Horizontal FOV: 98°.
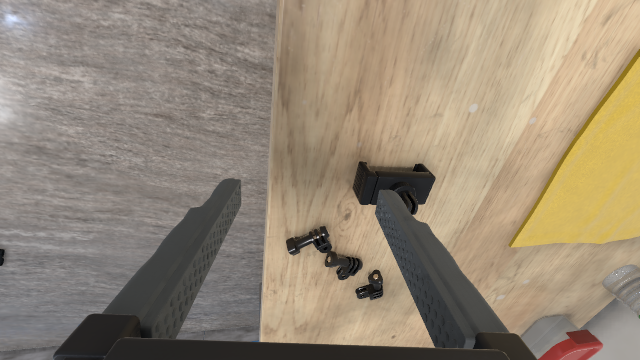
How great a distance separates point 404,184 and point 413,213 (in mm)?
26

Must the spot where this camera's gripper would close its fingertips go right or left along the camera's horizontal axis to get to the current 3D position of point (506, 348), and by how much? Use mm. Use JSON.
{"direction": "right", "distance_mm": 53}

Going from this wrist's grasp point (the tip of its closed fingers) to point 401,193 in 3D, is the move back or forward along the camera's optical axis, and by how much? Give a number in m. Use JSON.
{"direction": "forward", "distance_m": 0.074}

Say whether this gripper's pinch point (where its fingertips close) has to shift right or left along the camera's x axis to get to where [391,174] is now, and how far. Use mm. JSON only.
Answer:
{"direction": "right", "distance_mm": 69}

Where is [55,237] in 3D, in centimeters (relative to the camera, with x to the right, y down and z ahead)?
(-118.4, 25.7, 125.2)

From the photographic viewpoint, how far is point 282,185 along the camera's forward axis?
261 mm

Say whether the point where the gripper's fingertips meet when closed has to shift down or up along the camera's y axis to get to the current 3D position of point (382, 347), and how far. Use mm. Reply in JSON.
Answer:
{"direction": "down", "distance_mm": 25}

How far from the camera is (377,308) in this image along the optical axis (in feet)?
1.358

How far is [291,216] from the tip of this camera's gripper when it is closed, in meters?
0.121

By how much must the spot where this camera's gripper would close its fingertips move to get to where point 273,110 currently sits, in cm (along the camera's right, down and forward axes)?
(-3.1, -6.5, 5.4)

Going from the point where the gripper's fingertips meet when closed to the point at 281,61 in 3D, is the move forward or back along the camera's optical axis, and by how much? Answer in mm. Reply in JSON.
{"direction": "forward", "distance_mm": 33}

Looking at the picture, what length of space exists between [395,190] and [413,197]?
0.052 ft

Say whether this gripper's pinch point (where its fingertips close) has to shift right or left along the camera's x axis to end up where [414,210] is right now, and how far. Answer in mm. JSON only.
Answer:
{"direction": "right", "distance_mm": 85}

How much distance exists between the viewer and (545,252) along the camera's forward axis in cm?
41.5

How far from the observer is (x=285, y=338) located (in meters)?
0.412

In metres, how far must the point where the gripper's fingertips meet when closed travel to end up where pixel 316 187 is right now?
0.102

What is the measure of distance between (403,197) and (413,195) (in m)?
0.016

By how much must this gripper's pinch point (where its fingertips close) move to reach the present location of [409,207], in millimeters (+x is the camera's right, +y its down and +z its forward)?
(80, 12, 62)

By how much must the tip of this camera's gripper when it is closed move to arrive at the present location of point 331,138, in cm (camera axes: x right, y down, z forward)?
(1.6, -4.6, 7.5)

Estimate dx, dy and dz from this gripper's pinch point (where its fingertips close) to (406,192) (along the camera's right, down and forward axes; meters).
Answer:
(0.081, 0.001, 0.074)
